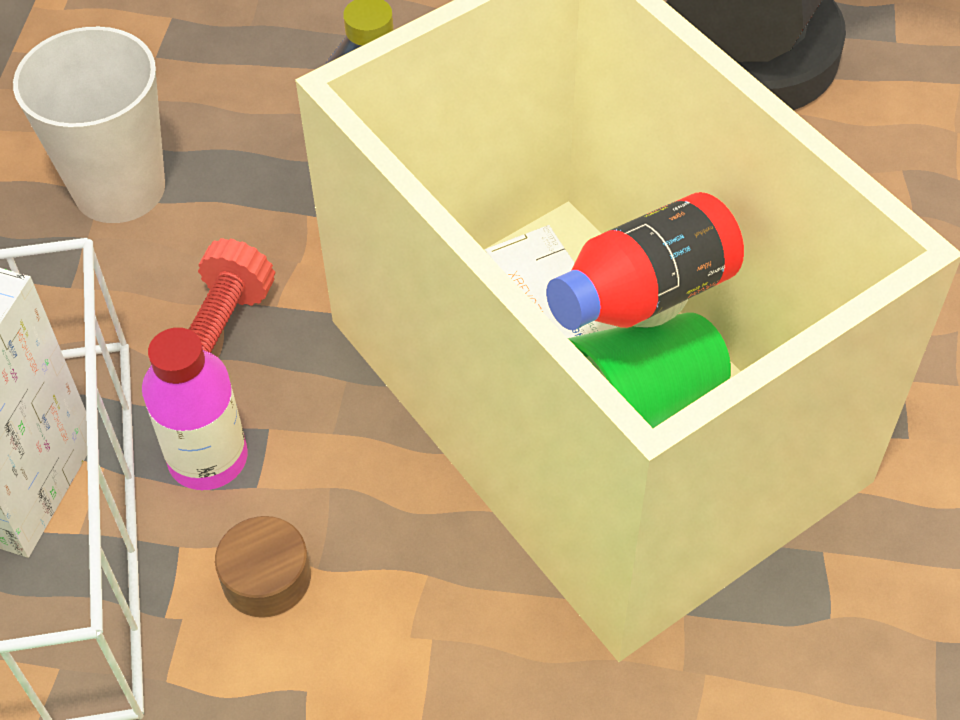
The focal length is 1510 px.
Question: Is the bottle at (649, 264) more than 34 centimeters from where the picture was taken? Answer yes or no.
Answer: Yes

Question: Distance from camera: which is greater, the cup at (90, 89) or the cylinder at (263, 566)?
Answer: The cup

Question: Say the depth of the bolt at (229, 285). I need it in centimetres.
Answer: Approximately 97.9 centimeters

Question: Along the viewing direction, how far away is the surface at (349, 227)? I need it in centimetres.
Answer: Approximately 87.2 centimeters

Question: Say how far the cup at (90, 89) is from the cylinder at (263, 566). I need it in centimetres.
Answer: Approximately 37.8 centimeters

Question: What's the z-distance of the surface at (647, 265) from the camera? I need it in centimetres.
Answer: Approximately 80.7 centimeters

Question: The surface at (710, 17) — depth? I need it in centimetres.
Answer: Approximately 105.6 centimeters

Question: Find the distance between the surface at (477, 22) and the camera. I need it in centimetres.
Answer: Approximately 86.2 centimeters

